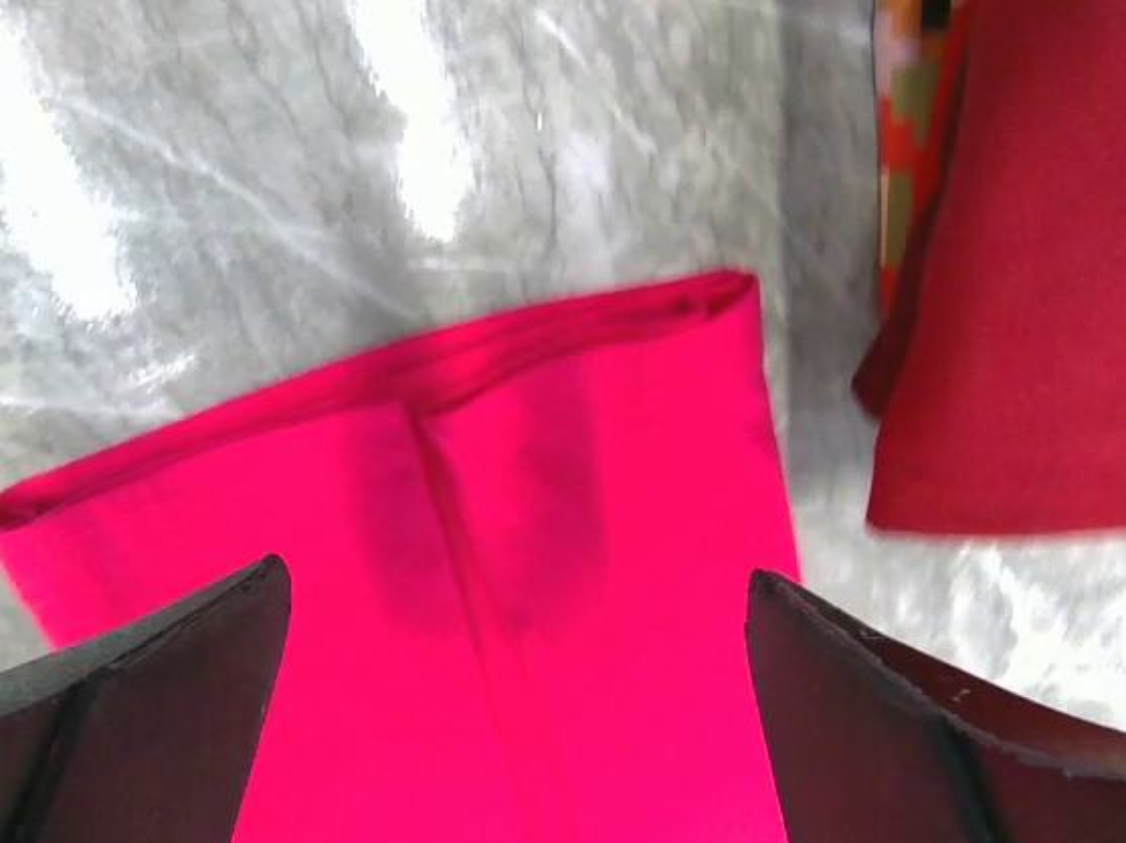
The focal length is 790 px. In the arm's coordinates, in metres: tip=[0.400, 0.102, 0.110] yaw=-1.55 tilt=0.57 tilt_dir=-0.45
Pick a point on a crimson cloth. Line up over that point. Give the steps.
Crimson cloth: at (1027, 372)
Going straight down, the gripper lands at: (444, 441)
Error right in the image: about 0.126 m
Error up in the image: about 0.029 m
Image right, in the arm's axes = (cos(yaw), sin(yaw)) = (cos(-1.55), sin(-1.55)) = (0.021, -1.000)
Image up, in the arm's axes = (-sin(yaw), cos(yaw)) = (1.000, 0.021)
Move = error right * image right + error up * image up = 0.126 * (0.021, -1.000) + 0.029 * (1.000, 0.021) = (0.032, -0.125) m
Goal = tip + move = (0.400, 0.102) + (0.032, -0.125) = (0.432, -0.023) m
Distance to move = sqrt(0.032^2 + (-0.125)^2) = 0.129 m
Lined up before moving (within 0.02 m)? 0.129 >= 0.02, so no
